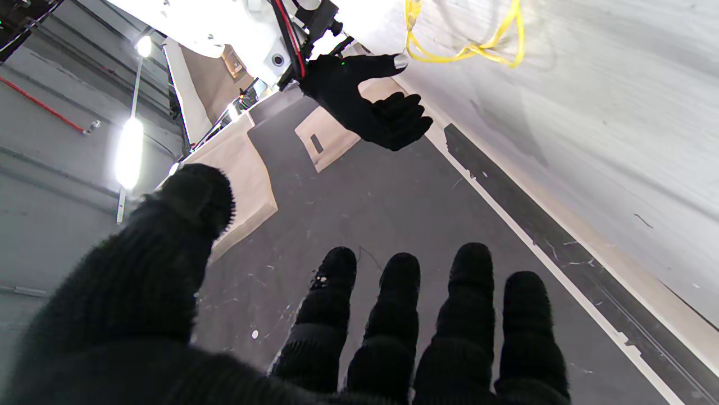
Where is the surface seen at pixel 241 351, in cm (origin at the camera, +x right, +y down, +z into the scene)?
(-27.7, 34.8, 72.6)

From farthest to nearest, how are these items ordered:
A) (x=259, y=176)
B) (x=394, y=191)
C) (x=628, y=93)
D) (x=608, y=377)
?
(x=259, y=176) > (x=394, y=191) > (x=608, y=377) > (x=628, y=93)

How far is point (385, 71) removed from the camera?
0.327 metres

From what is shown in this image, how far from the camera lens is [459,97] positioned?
0.483 m

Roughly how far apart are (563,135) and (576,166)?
0.047 m

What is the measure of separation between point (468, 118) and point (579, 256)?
27.4cm

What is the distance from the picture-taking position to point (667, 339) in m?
0.377

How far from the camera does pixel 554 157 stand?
36.2 centimetres

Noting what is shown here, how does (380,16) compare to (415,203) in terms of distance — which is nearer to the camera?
(380,16)

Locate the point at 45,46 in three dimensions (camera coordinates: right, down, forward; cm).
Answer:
(-294.9, -148.4, 282.1)

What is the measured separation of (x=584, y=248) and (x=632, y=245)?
0.110 meters

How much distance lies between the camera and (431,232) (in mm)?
604

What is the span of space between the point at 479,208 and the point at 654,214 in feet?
0.986

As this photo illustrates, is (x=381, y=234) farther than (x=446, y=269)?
Yes

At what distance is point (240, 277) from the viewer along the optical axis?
83.1 cm

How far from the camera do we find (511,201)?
0.548m

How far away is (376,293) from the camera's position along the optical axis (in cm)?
60.9

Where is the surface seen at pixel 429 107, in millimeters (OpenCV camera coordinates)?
(161, -221, 693)

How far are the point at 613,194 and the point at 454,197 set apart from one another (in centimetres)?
30.9

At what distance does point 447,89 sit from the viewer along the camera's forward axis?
502 mm

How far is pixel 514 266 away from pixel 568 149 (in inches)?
9.45

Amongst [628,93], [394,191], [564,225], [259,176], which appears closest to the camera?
[628,93]

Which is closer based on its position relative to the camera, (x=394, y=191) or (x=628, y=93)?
(x=628, y=93)
